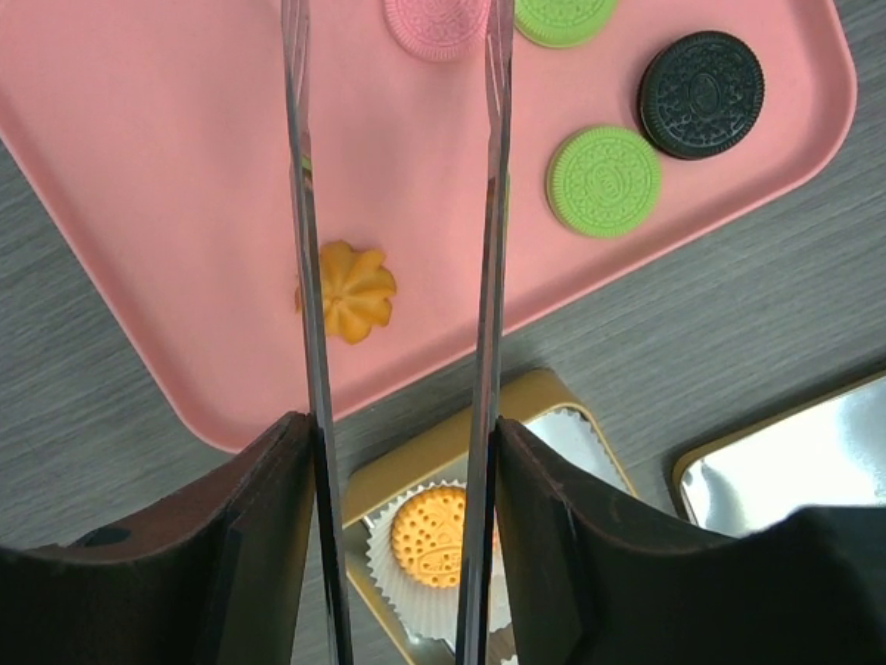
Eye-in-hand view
Query: Hooking the pink tray @ x=137, y=111 and towing it rightward across the picture would take it which way, toward the centre or away from the centre?
Result: toward the centre
Query: In top-left-origin pixel coordinates, would checking whether the y of the white paper cup @ x=425, y=611 exceeds the y of the orange flower cookie @ x=360, y=286 return true?
Result: yes
Query: If the robot turned its wrist camera as little as possible so that the pink tray @ x=137, y=111 ended up dead centre, would it turn right or left?
Result: left
